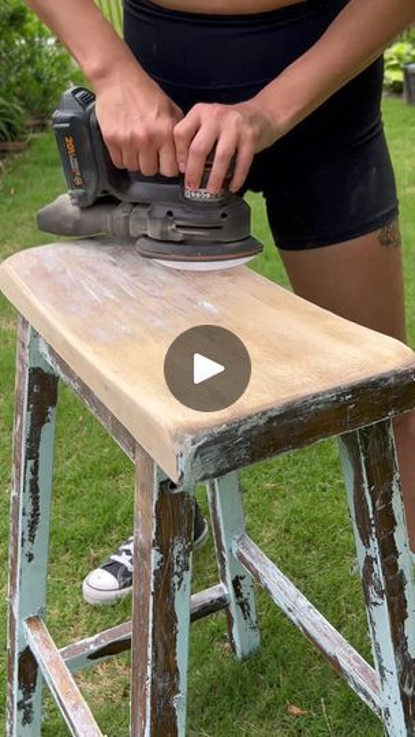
Prompt: Any idea how far the stool leg at (27,527) is from the stool rung at (310,623)?
1. 0.56 m 2. 0.88 m 3. 0.36 m
Response: 3. 0.36 m

Prompt: Any idea how far the orange and black power sander at (141,202) is from the point at (230,333)?
1. 0.08 m 2. 0.49 m 3. 0.26 m 4. 0.14 m
Response: 3. 0.26 m

Prompt: Any idea how far the white sneaker at (122,569) is from the point at (298,381)?
1. 0.86 m 2. 1.80 m
Response: 1. 0.86 m

